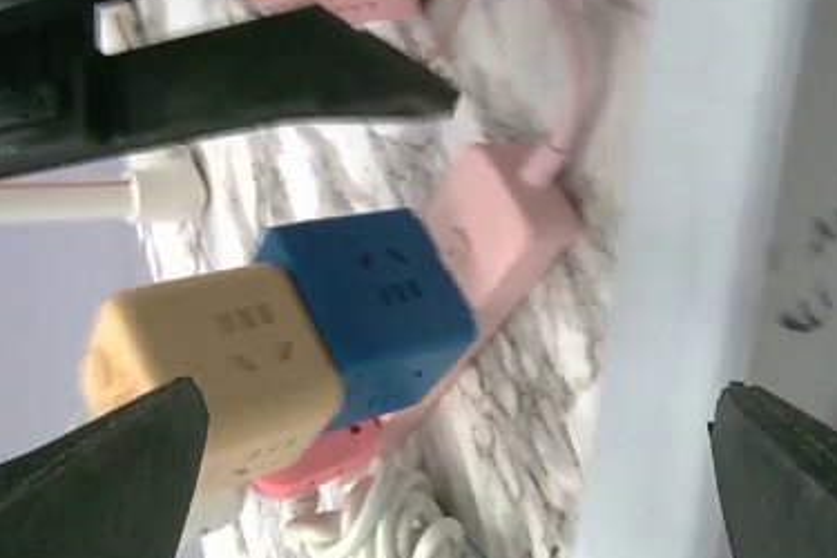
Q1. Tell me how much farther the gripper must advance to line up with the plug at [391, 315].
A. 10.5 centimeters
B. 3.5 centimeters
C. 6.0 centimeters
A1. A

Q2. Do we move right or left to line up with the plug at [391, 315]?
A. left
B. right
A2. A

